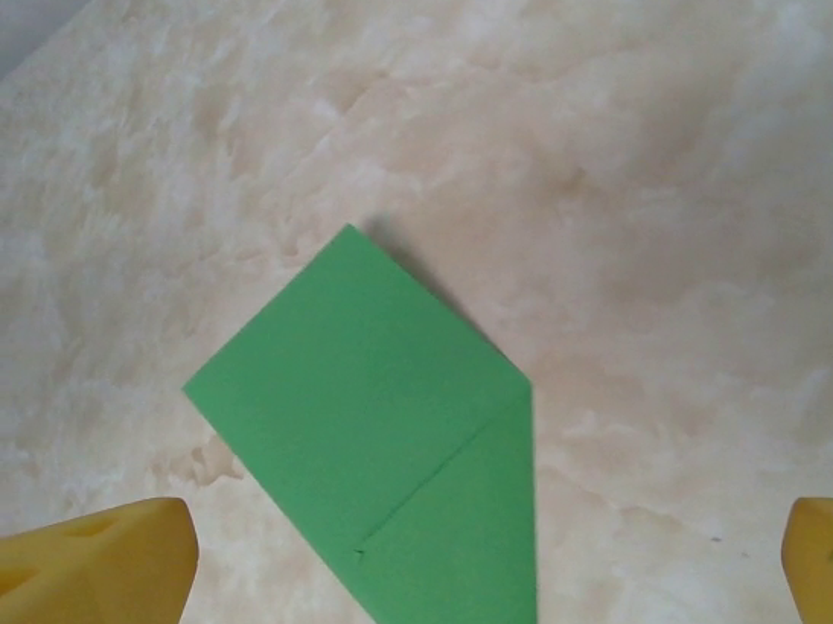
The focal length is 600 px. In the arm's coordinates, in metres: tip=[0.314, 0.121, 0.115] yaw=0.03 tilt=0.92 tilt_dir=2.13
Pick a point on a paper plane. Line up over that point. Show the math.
Paper plane: pixel (399, 458)
Where the gripper would land: (682, 509)
Error right in the image ≈ -0.094 m
Error up in the image ≈ 0.017 m
Image right, in the arm's axes = (cos(yaw), sin(yaw)) = (cos(0.03), sin(0.03)) = (1.000, 0.030)
Image up, in the arm's axes = (-sin(yaw), cos(yaw)) = (-0.030, 1.000)
Move = error right · image right + error up · image up = -0.094 · (1.000, 0.030) + 0.017 · (-0.030, 1.000) = (-0.095, 0.014) m
Goal = tip + move = (0.314, 0.121) + (-0.095, 0.014) = (0.219, 0.135) m
Distance to move = √((-0.095)² + 0.014²) = 0.096 m
Lined up already (within 0.02 m)? 0.096 ≥ 0.02, so no
